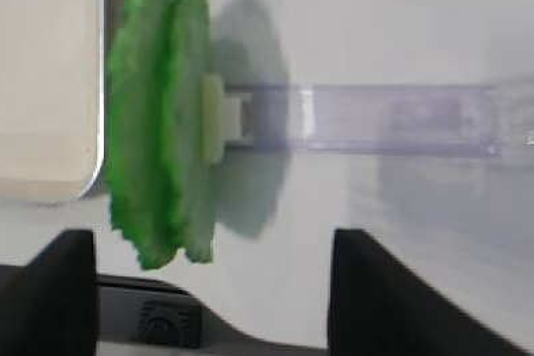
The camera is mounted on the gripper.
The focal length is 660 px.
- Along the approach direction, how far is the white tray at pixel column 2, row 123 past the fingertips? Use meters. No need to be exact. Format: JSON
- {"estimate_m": 0.23}
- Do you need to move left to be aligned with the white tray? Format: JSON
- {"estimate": true}
